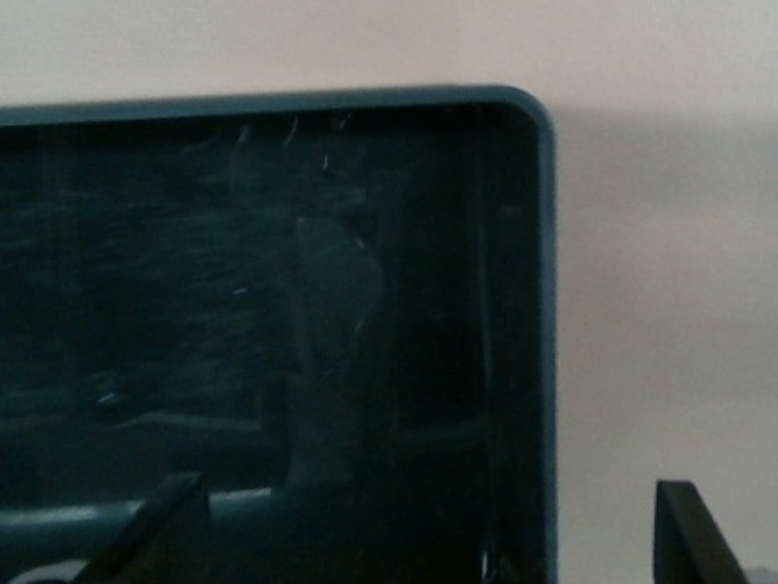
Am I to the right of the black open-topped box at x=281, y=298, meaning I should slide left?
Yes
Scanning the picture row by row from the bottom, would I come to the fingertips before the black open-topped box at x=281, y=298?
Yes.
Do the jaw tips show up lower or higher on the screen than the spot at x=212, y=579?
The jaw tips are higher in the image.
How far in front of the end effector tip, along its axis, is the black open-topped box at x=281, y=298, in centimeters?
It's 12.6 centimeters.
